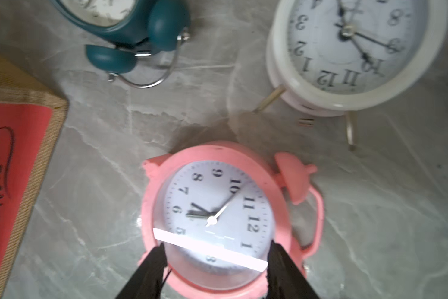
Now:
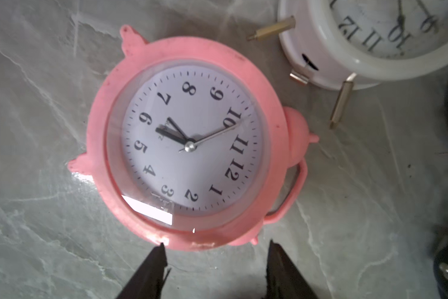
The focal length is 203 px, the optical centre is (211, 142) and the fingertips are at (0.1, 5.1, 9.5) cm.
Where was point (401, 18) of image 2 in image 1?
[365, 55]
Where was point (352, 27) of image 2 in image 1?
[329, 75]
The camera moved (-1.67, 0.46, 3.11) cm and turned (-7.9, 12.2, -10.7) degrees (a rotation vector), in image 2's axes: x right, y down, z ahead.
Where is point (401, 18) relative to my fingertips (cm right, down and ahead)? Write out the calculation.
In image 1: (365, 55)
Lens distortion: small
With the camera's turn undone = (365, 55) rotated by (7.9, -12.2, 10.7) degrees = (326, 59)
Shift in x = 326 - 401 = -75 px
Pixels from centre = 326 - 211 = 115 px
Depth = (focal length * move right - pixels from centre * move ahead) / shift = (203 * (-1.67) - 115 * 3.11) / (-75) = (-339.01 - 357.65) / (-75) = -696.66 / (-75) = 9.3 cm
Right of the camera: about 8.7 cm
Down from the camera: about -5.3 cm
From the fingertips = (right, down, depth) - fingertips = (8.7, -5.3, 9.3) - (0.1, 5.1, 9.5) = (8.6, -10.4, -0.2) cm
Would the fingertips close on that exact spot? no
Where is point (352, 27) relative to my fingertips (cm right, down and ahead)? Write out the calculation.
In image 1: (329, 75)
Lens distortion: small
With the camera's turn undone = (329, 75) rotated by (7.9, -12.2, 10.7) degrees = (293, 69)
Shift in x = 293 - 352 = -59 px
Pixels from centre = 293 - 211 = 82 px
Depth = (focal length * move right - pixels from centre * move ahead) / shift = (203 * (-1.67) - 82 * 3.11) / (-59) = (-339.01 - 255.02) / (-59) = -594.03 / (-59) = 10.1 cm
Right of the camera: about 7.1 cm
Down from the camera: about -5.4 cm
From the fingertips = (right, down, depth) - fingertips = (7.1, -5.4, 10.1) - (0.1, 5.1, 9.5) = (7.0, -10.5, 0.6) cm
Would the fingertips close on that exact spot? no
